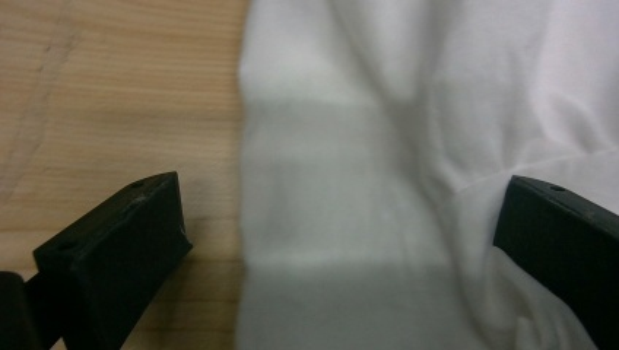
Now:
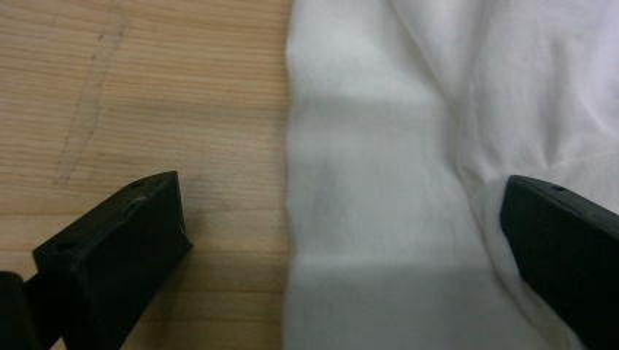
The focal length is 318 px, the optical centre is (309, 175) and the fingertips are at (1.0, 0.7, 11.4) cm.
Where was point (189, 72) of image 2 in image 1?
[138, 84]
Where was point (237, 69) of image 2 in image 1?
[188, 80]
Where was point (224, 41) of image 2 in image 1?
[175, 53]
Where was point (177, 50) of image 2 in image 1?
[127, 62]
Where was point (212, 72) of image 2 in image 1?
[162, 83]
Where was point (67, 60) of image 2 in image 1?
[11, 73]
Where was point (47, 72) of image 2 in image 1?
out of view
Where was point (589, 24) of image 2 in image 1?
[535, 35]
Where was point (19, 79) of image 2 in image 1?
out of view
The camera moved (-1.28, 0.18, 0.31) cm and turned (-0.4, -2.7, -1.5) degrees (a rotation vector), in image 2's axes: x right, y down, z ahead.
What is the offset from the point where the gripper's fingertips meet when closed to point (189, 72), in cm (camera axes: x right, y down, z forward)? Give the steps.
Same point in image 1: (138, 84)
Lens distortion: small
With the camera's turn undone = (138, 84) rotated by (0.4, 2.7, 1.5) degrees = (159, 80)
Parallax in x = 159 - 189 = -30 px
Pixels from centre = 159 - 309 = -150 px
Depth = (focal length × move right - pixels from centre × move ahead) / parallax = (318 × (-1.28) - (-150) × 0.31) / (-30) = (-407.04 - (-46.5)) / (-30) = -360.54 / (-30) = 12.0 cm
Right of the camera = (x - centre x) × depth / focal length = (189 - 309) × 12.0 / 318 = -4.5 cm
Down from the camera = (y - centre y) × depth / focal length = (72 - 175) × 12.0 / 318 = -3.9 cm
From the fingertips = (right, down, depth) - fingertips = (-4.5, -3.9, 12.0) - (1.0, 0.7, 11.4) = (-5.5, -4.6, 0.6) cm
Would the fingertips close on that exact spot? no
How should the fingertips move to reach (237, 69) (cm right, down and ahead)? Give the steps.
Same point in image 1: (188, 80)
Lens distortion: small
With the camera's turn undone = (188, 80) rotated by (0.4, 2.7, 1.5) degrees = (207, 76)
Parallax in x = 207 - 237 = -30 px
Pixels from centre = 207 - 309 = -102 px
Depth = (focal length × move right - pixels from centre × move ahead) / parallax = (318 × (-1.28) - (-102) × 0.31) / (-30) = (-407.04 - (-31.62)) / (-30) = -375.42 / (-30) = 12.5 cm
Right of the camera = (x - centre x) × depth / focal length = (237 - 309) × 12.5 / 318 = -2.8 cm
Down from the camera = (y - centre y) × depth / focal length = (69 - 175) × 12.5 / 318 = -4.2 cm
From the fingertips = (right, down, depth) - fingertips = (-2.8, -4.2, 12.5) - (1.0, 0.7, 11.4) = (-3.8, -4.9, 1.1) cm
Would the fingertips close on that exact spot? no
